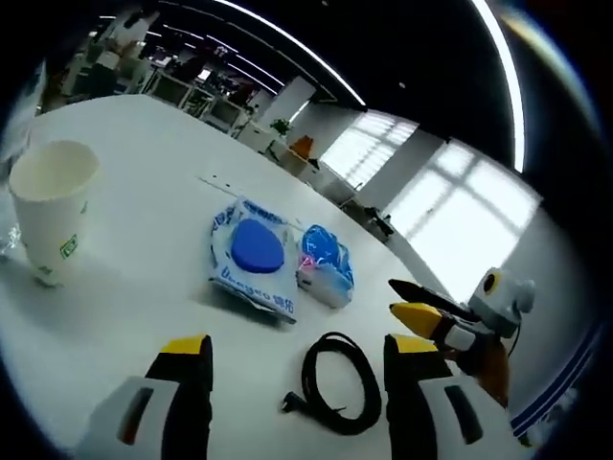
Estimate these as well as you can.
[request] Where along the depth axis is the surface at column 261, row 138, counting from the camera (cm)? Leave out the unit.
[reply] 259
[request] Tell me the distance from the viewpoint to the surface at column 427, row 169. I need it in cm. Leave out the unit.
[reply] 237
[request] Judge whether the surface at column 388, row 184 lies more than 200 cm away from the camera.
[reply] Yes
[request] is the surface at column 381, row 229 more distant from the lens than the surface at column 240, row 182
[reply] Yes
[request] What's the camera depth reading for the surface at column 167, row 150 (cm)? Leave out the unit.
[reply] 30
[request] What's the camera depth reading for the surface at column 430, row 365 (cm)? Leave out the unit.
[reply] 6
